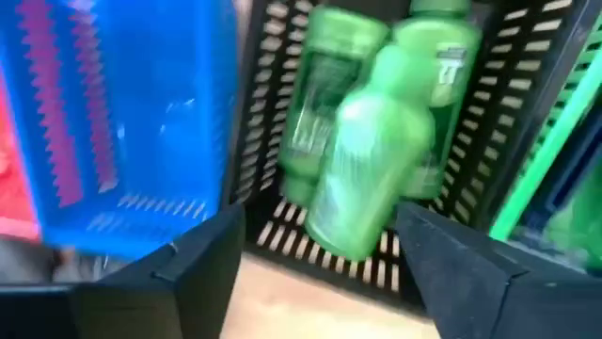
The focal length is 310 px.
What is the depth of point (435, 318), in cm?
8.5
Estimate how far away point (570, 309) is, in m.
0.047
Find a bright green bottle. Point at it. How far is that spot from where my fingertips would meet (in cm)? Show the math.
Where the fingertips would meet: at (331, 222), depth ≈ 10.9 cm
Bright green bottle: at (381, 141), depth ≈ 12.2 cm
Ahead = object depth - fingertip depth = 12.2 - 10.9 = 1.3 cm
Right of the fingertips ≈ 2.1 cm
Down from the fingertips ≈ -3.0 cm
Straight-line distance = √(ahead² + right² + down²) = √(1.3² + 2.1² + (-3.0)²) = 3.9 cm
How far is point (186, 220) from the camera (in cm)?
20.2
